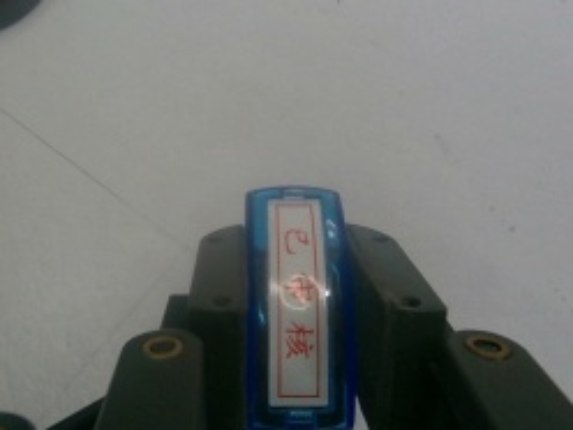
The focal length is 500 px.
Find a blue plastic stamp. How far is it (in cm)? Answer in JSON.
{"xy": [301, 315], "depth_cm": 9.0}
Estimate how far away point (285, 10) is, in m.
0.203
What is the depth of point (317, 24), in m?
0.199
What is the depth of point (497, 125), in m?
0.179
